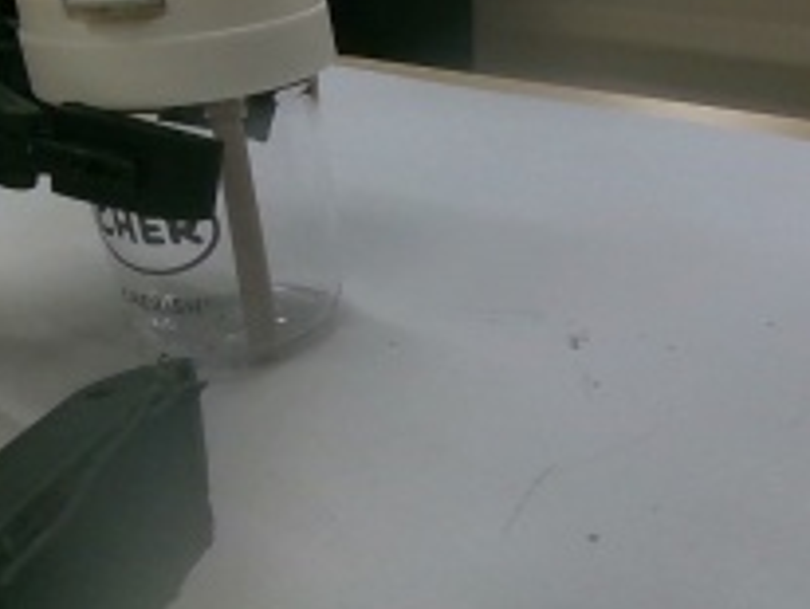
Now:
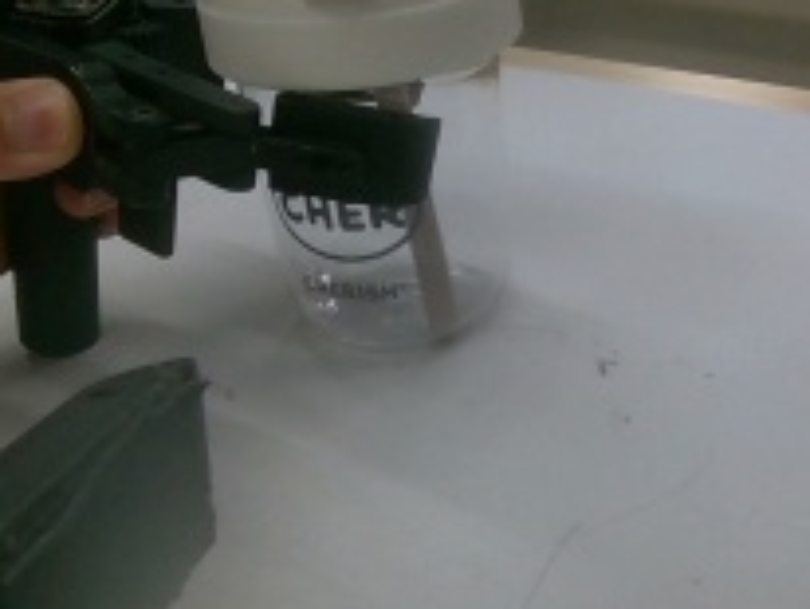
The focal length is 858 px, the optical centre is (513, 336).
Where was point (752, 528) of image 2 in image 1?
[706, 467]
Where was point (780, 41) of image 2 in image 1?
[751, 81]
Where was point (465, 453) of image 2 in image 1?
[451, 412]
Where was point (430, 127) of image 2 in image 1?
moved
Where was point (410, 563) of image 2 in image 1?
[403, 499]
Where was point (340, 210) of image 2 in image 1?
moved
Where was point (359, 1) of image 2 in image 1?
moved
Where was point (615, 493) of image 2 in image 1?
[585, 441]
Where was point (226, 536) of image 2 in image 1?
[236, 480]
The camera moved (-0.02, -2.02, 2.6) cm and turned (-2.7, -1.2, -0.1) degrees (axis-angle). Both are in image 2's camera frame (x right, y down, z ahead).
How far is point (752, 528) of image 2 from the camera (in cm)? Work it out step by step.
Same point in image 1: (706, 467)
Lens distortion: small
Without the rotation = (706, 467) rotated by (2.7, 1.2, 0.1) degrees = (724, 427)
Shift in y = 427 - 528 = -101 px
Pixels from centre = 427 - 336 = 91 px
Depth = (focal length * move down - pixels from centre * move ahead) / shift = (858 * (-2.02) - 91 * 2.6) / (-101) = (-1733.16 - 236.6) / (-101) = -1969.76 / (-101) = 19.5 cm
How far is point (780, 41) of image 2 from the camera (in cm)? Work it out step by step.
Same point in image 1: (751, 81)
Lens distortion: small
Without the rotation = (751, 81) rotated by (2.7, 1.2, 0.1) degrees = (775, 35)
Shift in y = 35 - 41 = -6 px, too small to triangulate
Depth by eye ≈ 145.4 cm
